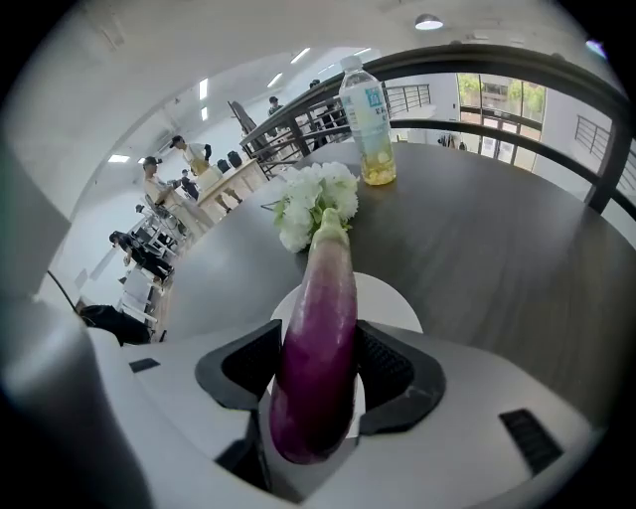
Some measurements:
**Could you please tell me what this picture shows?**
A gripper is holding a purple eggplant over a dark round table, with white flowers and a clear plastic bottle nearby.

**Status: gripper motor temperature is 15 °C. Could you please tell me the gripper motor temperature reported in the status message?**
It is 15 °C.

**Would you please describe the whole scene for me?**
In the foreground, black gripper fingers hold a purple eggplant above a pale round plate on a dark table, where there are also white flowers and a bottle with some yellowish contents. Behind the table is a dark railing, and several people can be seen on the left in a bright, white-walled room. Windows and glass doors are visible in the background on the right.

**How far does the plate at (392, 297) lie from the point of view of this shot? No need to be exact. Spell it out.**
One hundred twenty-eight millimetres

